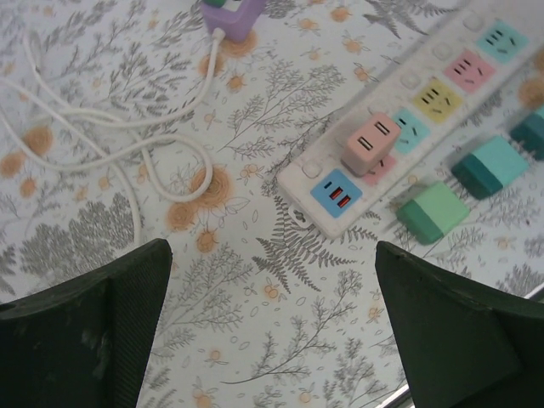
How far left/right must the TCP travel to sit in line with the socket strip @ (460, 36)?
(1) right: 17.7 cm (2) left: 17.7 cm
(1)

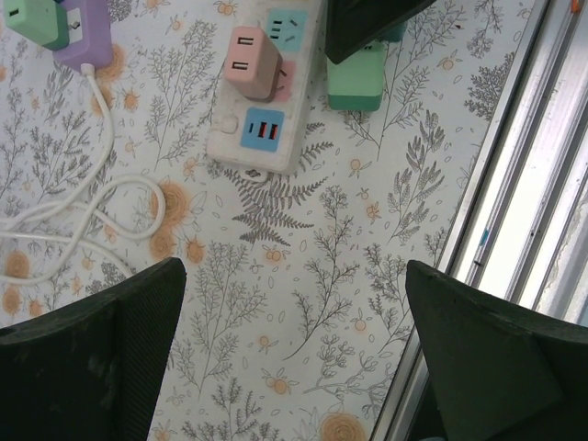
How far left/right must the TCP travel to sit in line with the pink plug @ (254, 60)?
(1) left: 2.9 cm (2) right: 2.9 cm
(1)

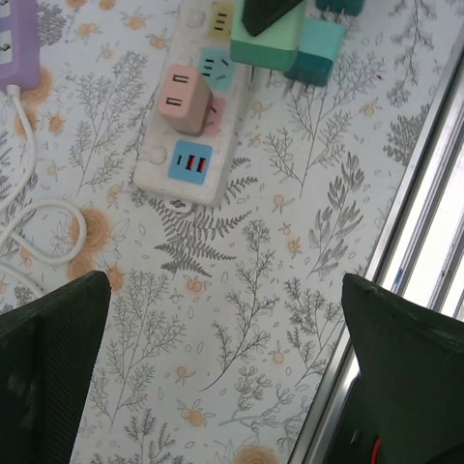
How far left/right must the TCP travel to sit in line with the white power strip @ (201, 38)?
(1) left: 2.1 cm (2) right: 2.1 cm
(1)

